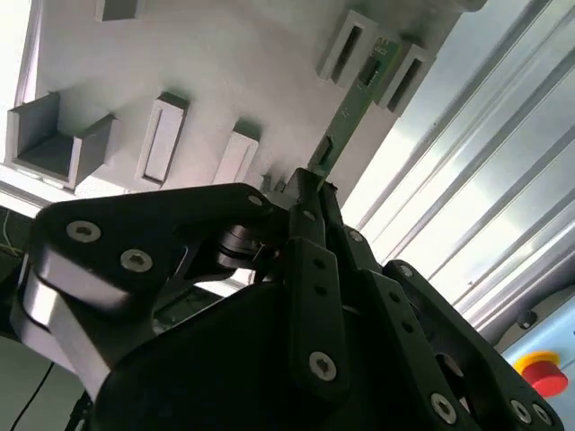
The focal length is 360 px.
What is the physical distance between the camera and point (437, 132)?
0.23 metres

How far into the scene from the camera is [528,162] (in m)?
0.24

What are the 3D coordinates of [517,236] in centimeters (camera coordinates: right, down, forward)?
(18.0, 1.8, 27.5)

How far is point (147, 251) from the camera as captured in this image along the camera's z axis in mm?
75

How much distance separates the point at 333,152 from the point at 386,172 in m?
0.10

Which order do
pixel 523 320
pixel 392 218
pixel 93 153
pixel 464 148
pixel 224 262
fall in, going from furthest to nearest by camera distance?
1. pixel 523 320
2. pixel 392 218
3. pixel 464 148
4. pixel 93 153
5. pixel 224 262

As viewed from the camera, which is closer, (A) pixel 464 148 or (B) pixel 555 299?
(A) pixel 464 148

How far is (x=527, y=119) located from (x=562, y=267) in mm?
141

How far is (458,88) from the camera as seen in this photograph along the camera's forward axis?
0.22 meters

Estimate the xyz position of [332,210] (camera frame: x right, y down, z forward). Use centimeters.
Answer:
(1.8, -0.1, 14.1)

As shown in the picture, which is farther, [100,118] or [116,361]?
[100,118]

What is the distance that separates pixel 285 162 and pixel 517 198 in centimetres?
17.2

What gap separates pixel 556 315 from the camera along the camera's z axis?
0.886 feet

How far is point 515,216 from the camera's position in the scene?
266mm

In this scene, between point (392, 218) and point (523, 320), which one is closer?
point (392, 218)

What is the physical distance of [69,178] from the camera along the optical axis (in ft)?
0.65

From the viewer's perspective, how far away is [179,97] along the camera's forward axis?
0.21 metres

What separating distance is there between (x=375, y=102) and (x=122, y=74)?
0.15 m

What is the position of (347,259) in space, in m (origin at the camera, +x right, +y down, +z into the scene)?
(0.019, 0.015, 0.114)

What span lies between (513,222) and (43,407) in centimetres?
168.2

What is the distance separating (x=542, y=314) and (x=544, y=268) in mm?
38

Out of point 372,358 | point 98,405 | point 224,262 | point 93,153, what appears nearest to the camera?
point 98,405

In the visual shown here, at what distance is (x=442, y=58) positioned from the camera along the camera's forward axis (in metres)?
0.21
